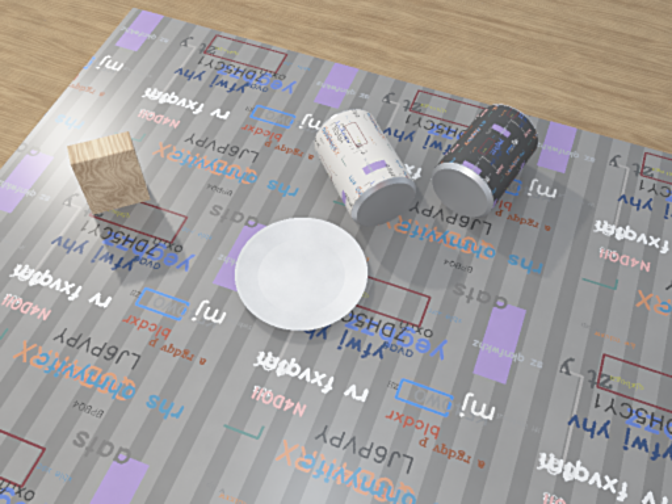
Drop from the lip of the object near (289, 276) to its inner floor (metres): 0.007
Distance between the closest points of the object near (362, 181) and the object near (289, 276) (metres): 0.014
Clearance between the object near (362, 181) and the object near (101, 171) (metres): 0.186
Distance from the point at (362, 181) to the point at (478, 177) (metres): 0.116
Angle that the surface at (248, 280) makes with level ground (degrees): 18
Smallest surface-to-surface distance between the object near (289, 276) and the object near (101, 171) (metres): 0.127
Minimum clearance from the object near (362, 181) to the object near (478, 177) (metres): 0.023
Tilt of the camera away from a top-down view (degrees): 33
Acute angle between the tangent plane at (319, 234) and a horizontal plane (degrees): 17
